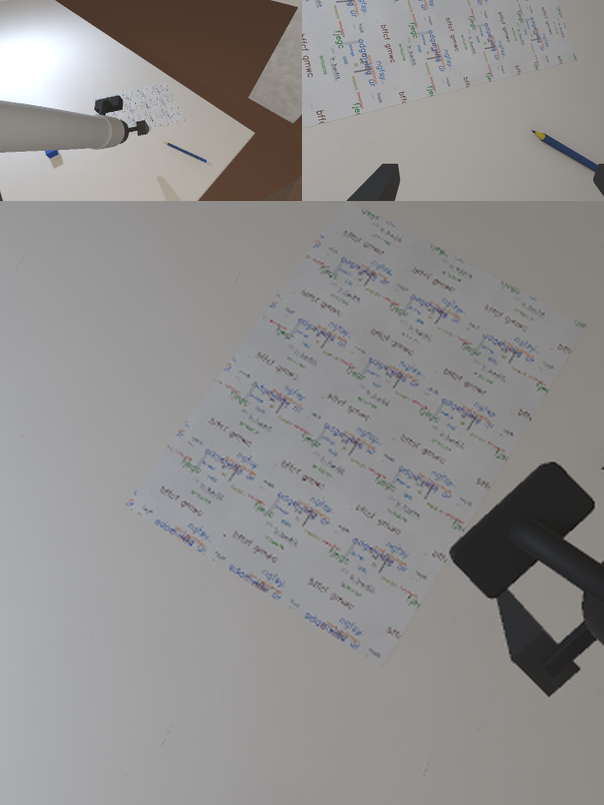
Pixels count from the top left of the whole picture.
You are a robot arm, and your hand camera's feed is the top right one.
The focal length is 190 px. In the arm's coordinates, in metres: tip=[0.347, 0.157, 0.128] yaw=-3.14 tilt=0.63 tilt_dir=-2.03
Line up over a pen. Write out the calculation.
Pen: pixel (566, 150)
Spot straight below the gripper: (445, 151)
Gap right in the picture ≈ 0.128 m
Gap up in the picture ≈ -0.003 m
Picture right, in the arm's axes = (cos(yaw), sin(yaw)) = (cos(-3.14), sin(-3.14)) = (-1.000, -0.002)
Picture up, in the arm's axes = (-sin(yaw), cos(yaw)) = (0.002, -1.000)
Move = gap right · picture right + gap up · picture up = 0.128 · (-1.000, -0.002) + (-0.003) · (0.002, -1.000) = (-0.128, 0.003) m
Goal = tip + move = (0.347, 0.157) + (-0.128, 0.003) = (0.219, 0.160) m
Distance to move = √((-0.128)² + 0.003²) = 0.128 m
Lined up already (within 0.02 m)? 0.128 ≥ 0.02, so no
